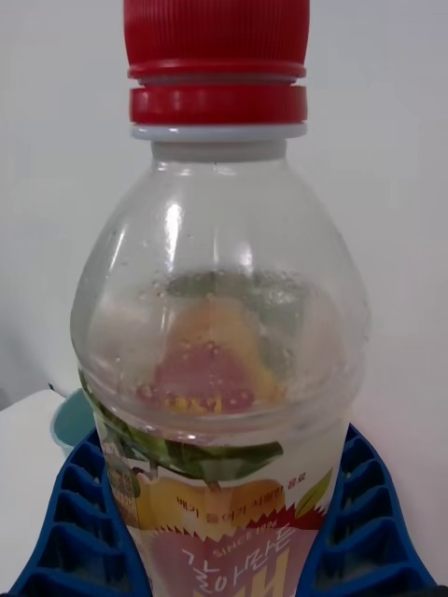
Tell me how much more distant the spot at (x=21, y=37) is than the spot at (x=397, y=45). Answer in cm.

about 24.7 cm

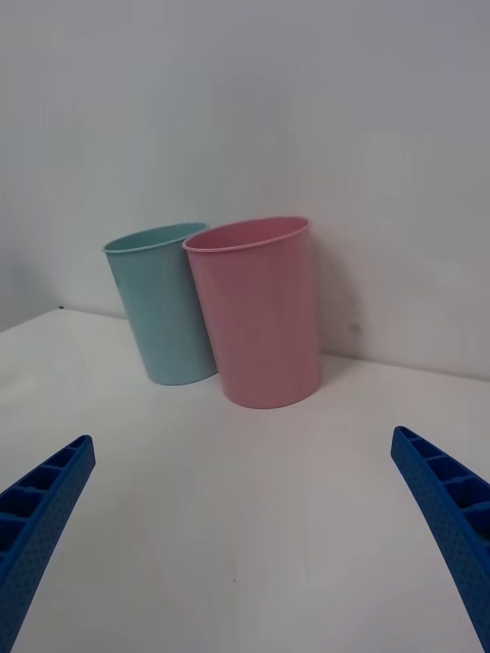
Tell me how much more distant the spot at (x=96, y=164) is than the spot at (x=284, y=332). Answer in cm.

about 29.4 cm

